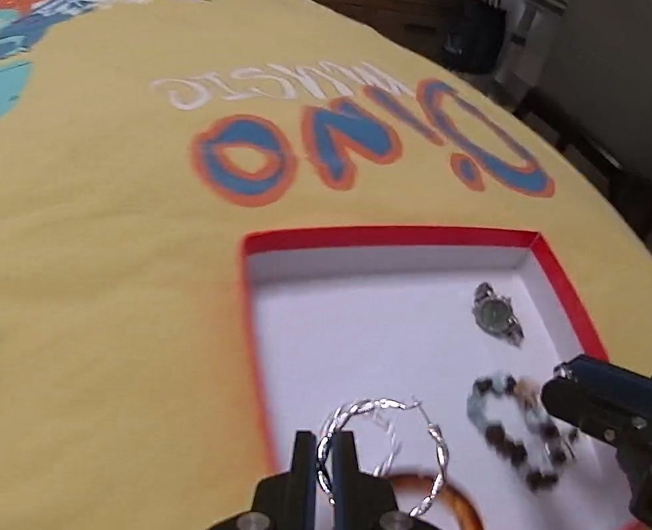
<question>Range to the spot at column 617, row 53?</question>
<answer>68.2 cm from the camera.</answer>
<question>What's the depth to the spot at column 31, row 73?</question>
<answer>It's about 41.6 cm away.</answer>
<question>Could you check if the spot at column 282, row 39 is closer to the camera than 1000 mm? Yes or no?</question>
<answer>yes</answer>
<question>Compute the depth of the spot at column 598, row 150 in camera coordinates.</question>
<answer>About 82.5 cm.</answer>
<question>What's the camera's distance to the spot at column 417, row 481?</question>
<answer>17.9 cm from the camera.</answer>
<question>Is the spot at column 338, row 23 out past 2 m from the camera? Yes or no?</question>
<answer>no</answer>
